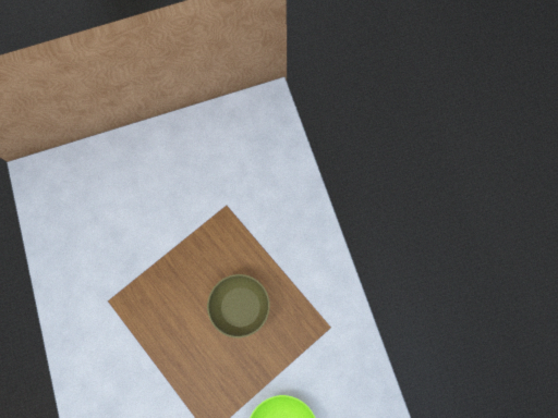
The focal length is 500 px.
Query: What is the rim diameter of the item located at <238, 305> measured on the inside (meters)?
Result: 0.12 meters
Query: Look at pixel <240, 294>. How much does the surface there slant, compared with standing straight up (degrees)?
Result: 89°
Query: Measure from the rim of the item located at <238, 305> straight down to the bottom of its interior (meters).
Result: 0.05 meters
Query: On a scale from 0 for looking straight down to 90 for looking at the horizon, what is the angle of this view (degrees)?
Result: 14°
